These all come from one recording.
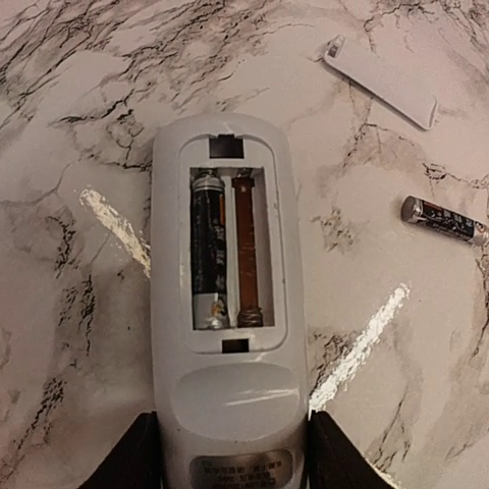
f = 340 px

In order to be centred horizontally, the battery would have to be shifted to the left.
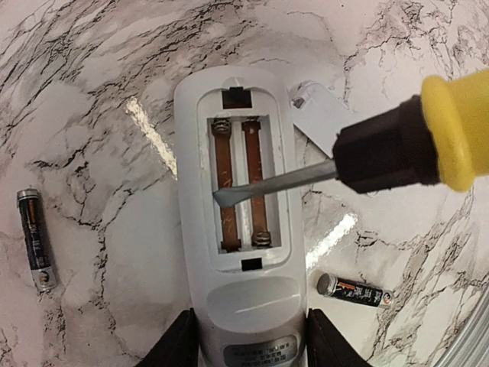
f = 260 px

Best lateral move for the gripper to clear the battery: right.
